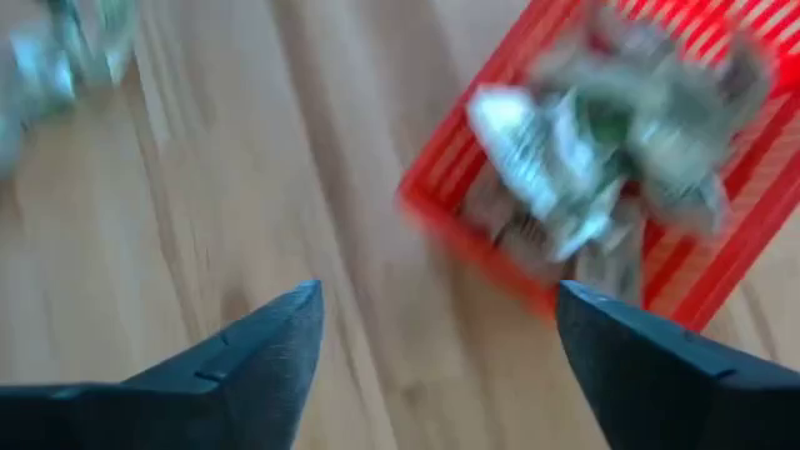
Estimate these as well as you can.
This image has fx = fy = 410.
depth of the basket located at x=695, y=269: 0.148 m
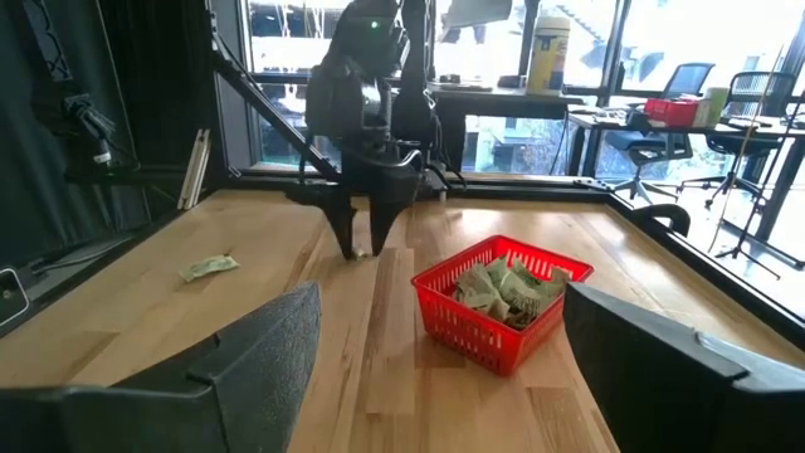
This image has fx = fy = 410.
depth of the basket located at x=496, y=345: 0.317 m
